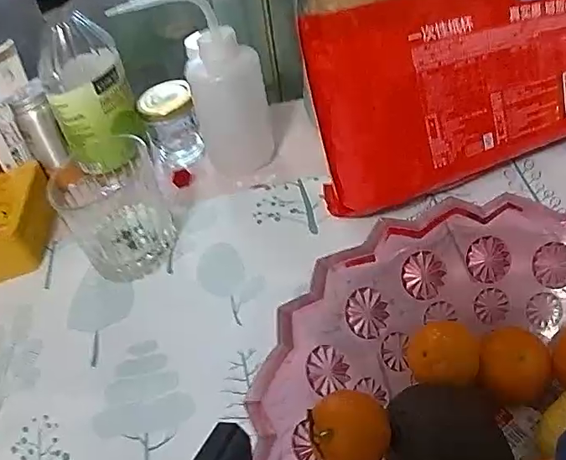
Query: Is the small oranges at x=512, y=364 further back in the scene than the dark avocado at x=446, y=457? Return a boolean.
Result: True
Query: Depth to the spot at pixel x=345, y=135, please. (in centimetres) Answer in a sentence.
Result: The estimated depth of the spot at pixel x=345, y=135 from the camera is 35.2 centimetres.
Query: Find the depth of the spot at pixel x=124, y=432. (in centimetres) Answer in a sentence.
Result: The spot at pixel x=124, y=432 appears at a camera distance of 30.9 centimetres.
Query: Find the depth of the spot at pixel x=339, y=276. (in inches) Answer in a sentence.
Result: Measured from the camera, the spot at pixel x=339, y=276 is 11.3 inches away.
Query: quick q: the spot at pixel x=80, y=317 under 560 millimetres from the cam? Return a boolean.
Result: True
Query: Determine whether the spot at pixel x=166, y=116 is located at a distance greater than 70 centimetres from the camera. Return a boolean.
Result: False
